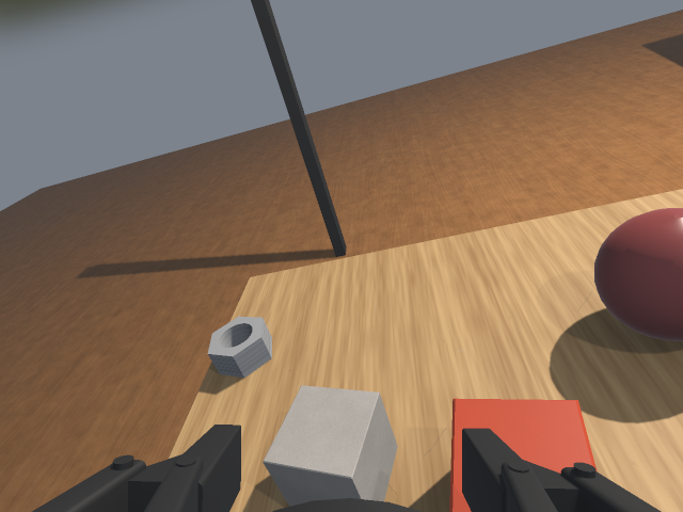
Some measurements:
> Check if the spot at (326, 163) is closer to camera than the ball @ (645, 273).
no
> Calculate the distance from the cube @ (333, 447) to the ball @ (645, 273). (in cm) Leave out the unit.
16
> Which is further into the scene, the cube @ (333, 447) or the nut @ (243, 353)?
nut
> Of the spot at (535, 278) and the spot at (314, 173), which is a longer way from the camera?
spot at (314, 173)
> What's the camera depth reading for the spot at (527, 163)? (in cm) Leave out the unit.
191
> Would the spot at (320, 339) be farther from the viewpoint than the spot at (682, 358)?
yes
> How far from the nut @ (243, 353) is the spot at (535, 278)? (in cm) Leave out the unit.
20
